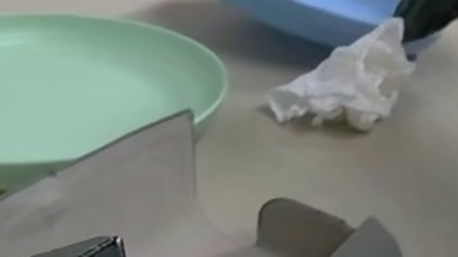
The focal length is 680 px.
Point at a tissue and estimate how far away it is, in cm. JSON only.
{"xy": [352, 88], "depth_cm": 35.8}
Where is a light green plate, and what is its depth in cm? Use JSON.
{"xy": [40, 83], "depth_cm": 35.3}
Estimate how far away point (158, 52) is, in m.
0.382
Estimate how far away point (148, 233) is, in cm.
24.8
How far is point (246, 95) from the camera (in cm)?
39.1
